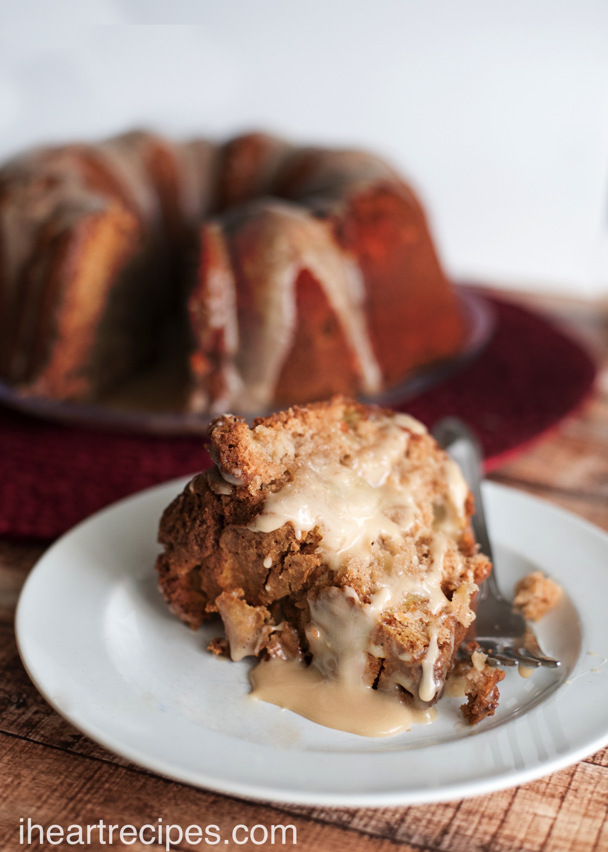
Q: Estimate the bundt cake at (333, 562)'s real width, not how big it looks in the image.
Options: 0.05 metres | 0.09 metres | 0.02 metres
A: 0.09 metres
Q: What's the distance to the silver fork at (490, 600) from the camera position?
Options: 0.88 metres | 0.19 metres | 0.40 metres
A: 0.40 metres
